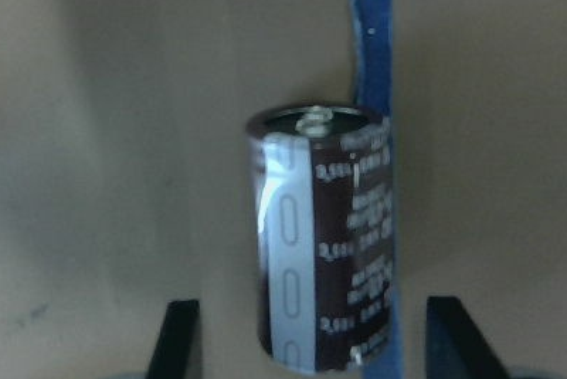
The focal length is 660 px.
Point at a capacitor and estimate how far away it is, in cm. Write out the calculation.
Location: (321, 156)
Edges: (317, 105), (332, 369)
Apparent span = √((332 - 317)² + (369 - 105)²) = 264 px
True span ≈ 5.4 cm
Depth = focal length · true span / apparent span = 660 · 5.4 / 264 = 13.5 cm
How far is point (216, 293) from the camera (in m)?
0.163
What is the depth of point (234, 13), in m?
0.147
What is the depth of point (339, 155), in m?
0.124
